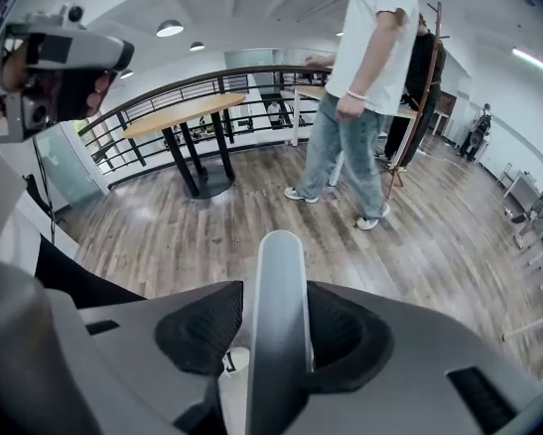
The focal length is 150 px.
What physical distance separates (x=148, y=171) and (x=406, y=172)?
11.364 feet

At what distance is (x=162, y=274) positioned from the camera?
0.88 metres

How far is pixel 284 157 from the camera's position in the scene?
66.97 inches

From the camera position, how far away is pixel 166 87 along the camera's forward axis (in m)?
1.11

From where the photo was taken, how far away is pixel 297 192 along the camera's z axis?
1.23m

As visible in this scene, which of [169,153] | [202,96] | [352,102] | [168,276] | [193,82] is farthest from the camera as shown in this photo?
[169,153]

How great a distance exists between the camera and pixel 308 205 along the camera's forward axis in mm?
1214

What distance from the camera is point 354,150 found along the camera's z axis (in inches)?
24.95

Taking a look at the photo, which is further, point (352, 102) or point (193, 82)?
point (193, 82)

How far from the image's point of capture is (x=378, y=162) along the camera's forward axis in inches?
64.18

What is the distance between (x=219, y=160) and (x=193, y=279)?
1.41 meters

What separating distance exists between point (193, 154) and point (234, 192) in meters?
0.64

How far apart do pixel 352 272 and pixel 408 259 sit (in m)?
0.48

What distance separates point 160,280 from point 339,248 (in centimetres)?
123.3

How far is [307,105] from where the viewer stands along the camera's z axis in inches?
81.77

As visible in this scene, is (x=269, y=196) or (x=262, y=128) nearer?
(x=269, y=196)

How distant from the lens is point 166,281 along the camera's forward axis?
852mm

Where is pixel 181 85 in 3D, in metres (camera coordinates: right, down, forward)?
(-1.009, -1.436, 1.159)

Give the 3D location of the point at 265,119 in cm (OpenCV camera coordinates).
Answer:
(-9.8, -157.5, 214.0)

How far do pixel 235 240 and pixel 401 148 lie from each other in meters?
1.88

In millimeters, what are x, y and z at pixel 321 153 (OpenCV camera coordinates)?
(317, -406, 879)

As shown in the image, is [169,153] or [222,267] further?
[169,153]

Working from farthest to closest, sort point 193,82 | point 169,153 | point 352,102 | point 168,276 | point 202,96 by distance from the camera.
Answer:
point 169,153, point 202,96, point 193,82, point 168,276, point 352,102
